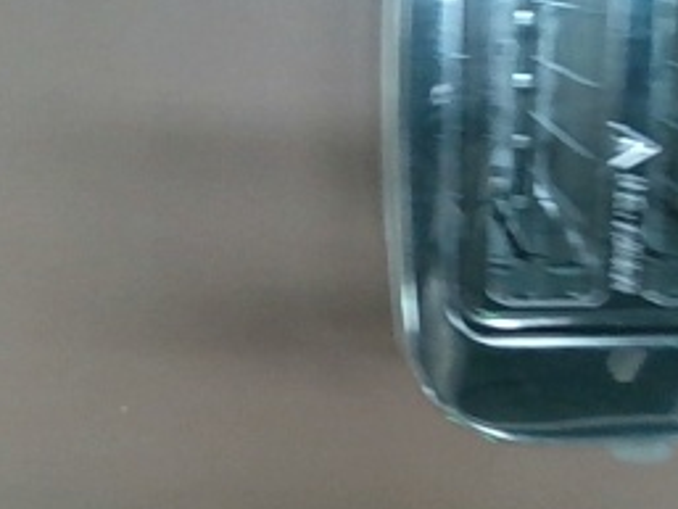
the spot at (104, 301) camera depth: 0.540 metres
nearer item, the spot at (375, 460) vs the spot at (423, 1): the spot at (423, 1)
measured depth of the spot at (618, 270): 0.342 metres
distance the spot at (555, 428) to the spot at (375, 460): 0.223 metres
range to the spot at (365, 138): 0.514 metres
the spot at (555, 428) z-depth: 0.354 metres
camera-to-spot at (489, 32) distance: 0.321 metres
